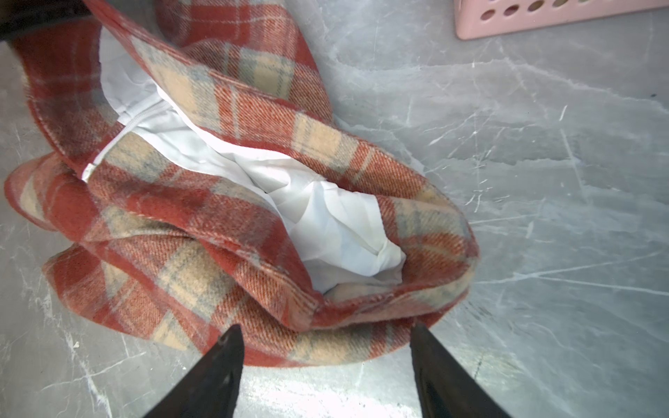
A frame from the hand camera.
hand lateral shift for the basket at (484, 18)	right by 12.1 centimetres
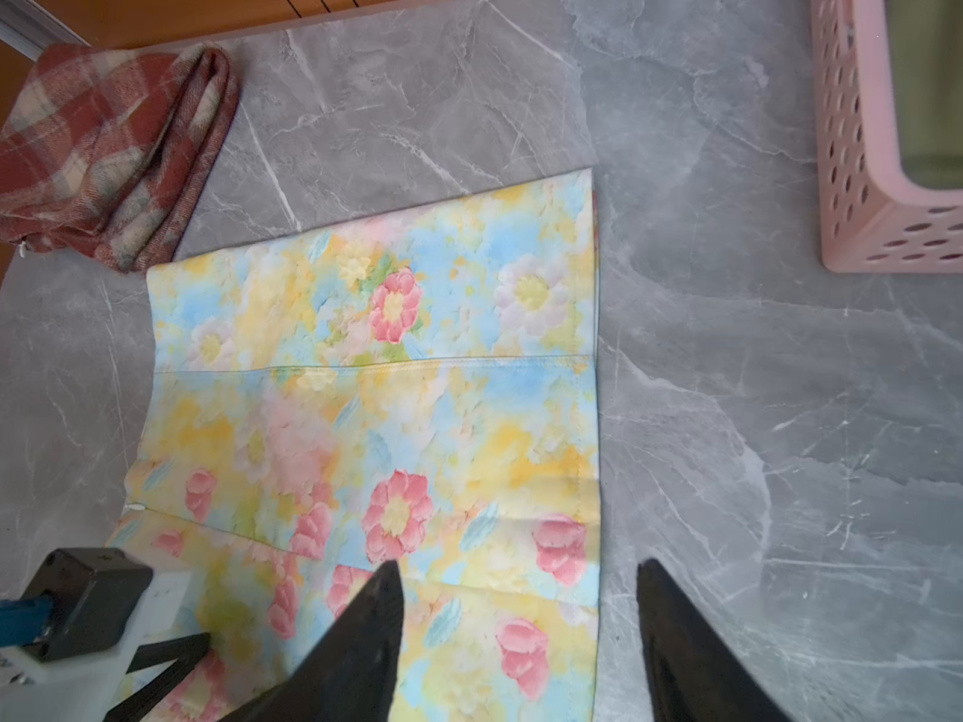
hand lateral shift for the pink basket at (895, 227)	right by 16.0 centimetres
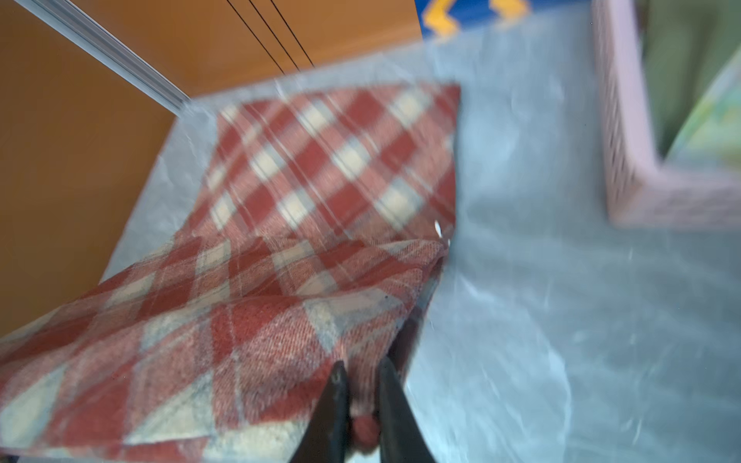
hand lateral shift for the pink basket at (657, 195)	right by 17.0 centimetres
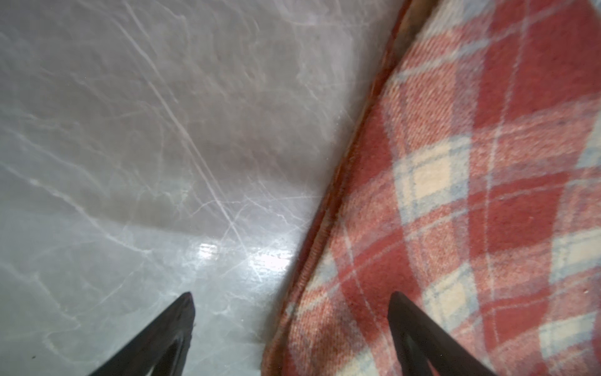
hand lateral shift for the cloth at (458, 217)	right by 10.2 centimetres
